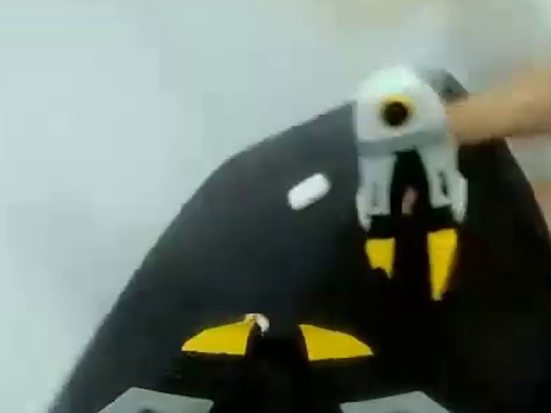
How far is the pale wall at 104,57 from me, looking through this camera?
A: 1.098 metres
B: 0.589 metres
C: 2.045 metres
B
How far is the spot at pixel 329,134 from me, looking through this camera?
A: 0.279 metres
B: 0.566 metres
B
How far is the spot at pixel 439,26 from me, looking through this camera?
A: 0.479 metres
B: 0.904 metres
A
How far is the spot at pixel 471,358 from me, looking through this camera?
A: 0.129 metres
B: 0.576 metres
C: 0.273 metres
A
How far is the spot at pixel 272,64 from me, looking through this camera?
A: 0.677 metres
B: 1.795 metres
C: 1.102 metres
A
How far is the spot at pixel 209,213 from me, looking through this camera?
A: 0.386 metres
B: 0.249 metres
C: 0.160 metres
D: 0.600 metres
D
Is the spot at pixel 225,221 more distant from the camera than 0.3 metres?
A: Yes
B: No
A
